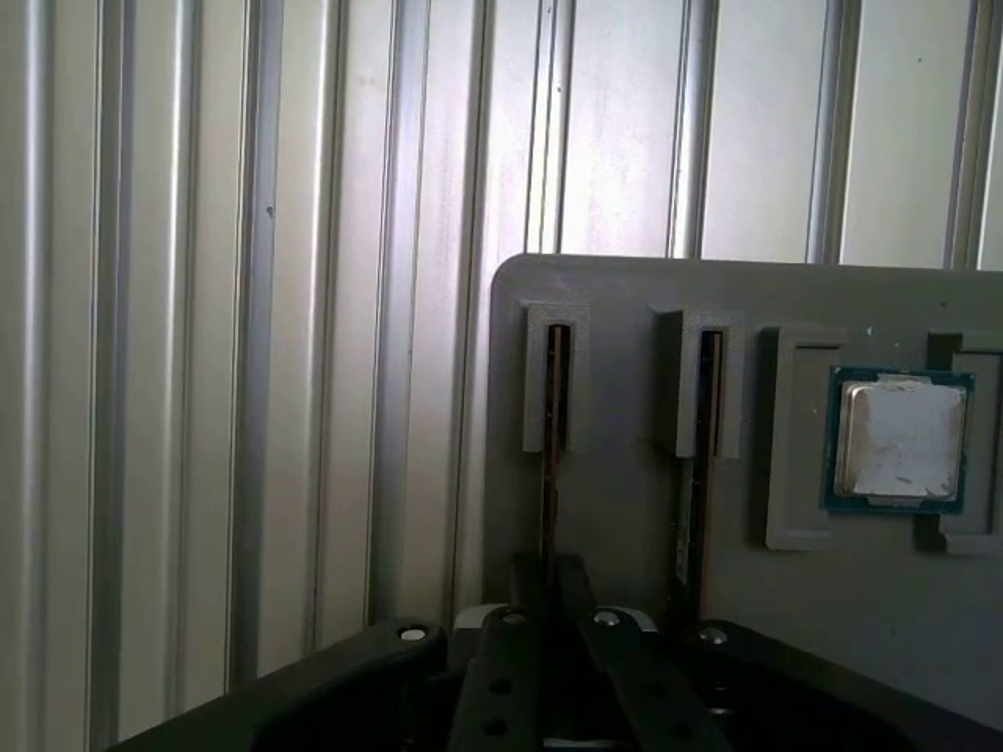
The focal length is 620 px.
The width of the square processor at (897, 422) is 3.5 centimeters.
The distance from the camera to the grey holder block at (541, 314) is 15.5 centimeters.
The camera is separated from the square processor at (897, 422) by 15.5 centimeters.
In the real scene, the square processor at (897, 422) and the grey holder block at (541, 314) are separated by 9.4 centimeters, point to point.
